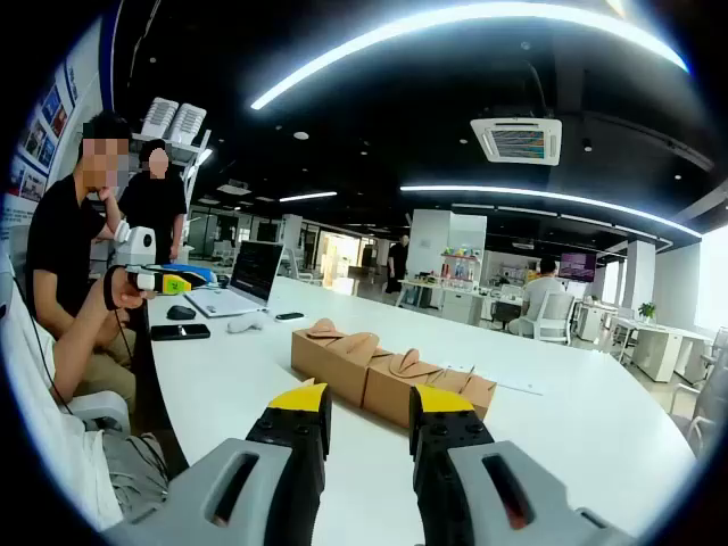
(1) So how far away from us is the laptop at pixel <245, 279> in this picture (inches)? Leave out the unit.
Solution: 36.9
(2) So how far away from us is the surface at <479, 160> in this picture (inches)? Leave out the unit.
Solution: 115.2
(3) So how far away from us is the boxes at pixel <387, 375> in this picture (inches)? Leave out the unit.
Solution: 13.4
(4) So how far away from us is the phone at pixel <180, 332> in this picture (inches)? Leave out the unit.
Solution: 17.7
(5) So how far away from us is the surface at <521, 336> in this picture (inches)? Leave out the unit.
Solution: 82.5
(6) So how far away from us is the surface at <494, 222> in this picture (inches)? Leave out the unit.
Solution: 199.0
